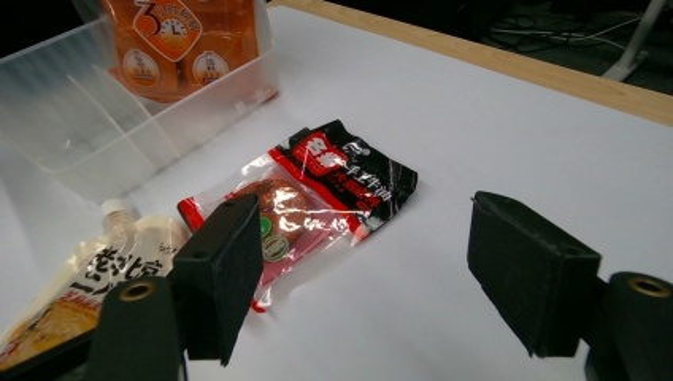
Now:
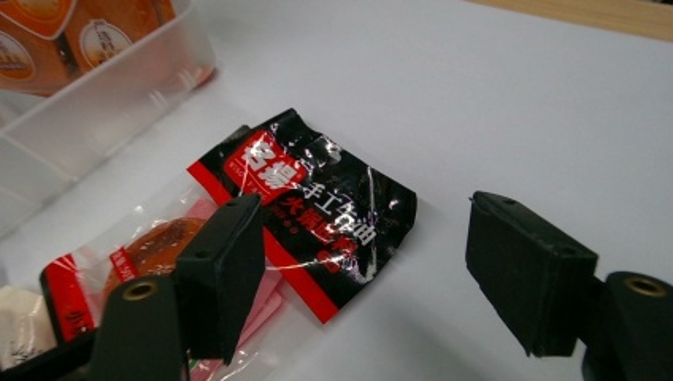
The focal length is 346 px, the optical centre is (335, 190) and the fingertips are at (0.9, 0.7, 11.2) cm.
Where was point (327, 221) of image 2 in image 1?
[361, 186]
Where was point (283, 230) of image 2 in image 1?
[335, 190]
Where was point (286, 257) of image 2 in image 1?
[337, 203]
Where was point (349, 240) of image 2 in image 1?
[375, 197]
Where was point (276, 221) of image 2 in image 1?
[330, 184]
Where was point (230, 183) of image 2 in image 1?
[298, 161]
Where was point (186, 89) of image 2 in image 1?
[258, 102]
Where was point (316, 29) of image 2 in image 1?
[351, 68]
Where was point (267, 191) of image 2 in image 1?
[322, 168]
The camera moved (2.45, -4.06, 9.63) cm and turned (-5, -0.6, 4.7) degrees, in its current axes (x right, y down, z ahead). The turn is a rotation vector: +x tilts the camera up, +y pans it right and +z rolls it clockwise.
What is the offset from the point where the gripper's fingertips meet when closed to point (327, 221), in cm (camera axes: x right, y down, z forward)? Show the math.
Match in image 1: (361, 186)
Lens distortion: small
With the camera's turn undone = (361, 186) rotated by (5, 0.6, -4.7) degrees = (363, 153)
Parallax in y = 153 - 221 = -68 px
Pixels from centre = 153 - 190 = -37 px
Depth = (focal length * move down - pixels from centre * move ahead) / parallax = (346 * (-4.06) - (-37) * 9.63) / (-68) = (-1404.76 - (-356.31)) / (-68) = -1048.45 / (-68) = 15.4 cm
Right of the camera = (x - centre x) * depth / focal length = (327 - 335) * 15.4 / 346 = -0.4 cm
Down from the camera = (y - centre y) * depth / focal length = (221 - 190) * 15.4 / 346 = 1.4 cm
From the fingertips = (right, down, depth) - fingertips = (-0.4, 1.4, 15.4) - (0.9, 0.7, 11.2) = (-1.3, 0.7, 4.2) cm
Would closing now pinch that exact spot? no
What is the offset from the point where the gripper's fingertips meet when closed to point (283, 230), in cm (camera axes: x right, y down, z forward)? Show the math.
Match in image 1: (335, 190)
Lens distortion: small
With the camera's turn undone = (335, 190) rotated by (5, 0.6, -4.7) degrees = (337, 160)
Parallax in y = 160 - 230 = -70 px
Pixels from centre = 160 - 190 = -30 px
Depth = (focal length * move down - pixels from centre * move ahead) / parallax = (346 * (-4.06) - (-30) * 9.63) / (-70) = (-1404.76 - (-288.9)) / (-70) = -1115.86 / (-70) = 15.9 cm
Right of the camera = (x - centre x) * depth / focal length = (283 - 335) * 15.9 / 346 = -2.4 cm
Down from the camera = (y - centre y) * depth / focal length = (230 - 190) * 15.9 / 346 = 1.8 cm
From the fingertips = (right, down, depth) - fingertips = (-2.4, 1.8, 15.9) - (0.9, 0.7, 11.2) = (-3.3, 1.1, 4.7) cm
Would closing now pinch that exact spot? no
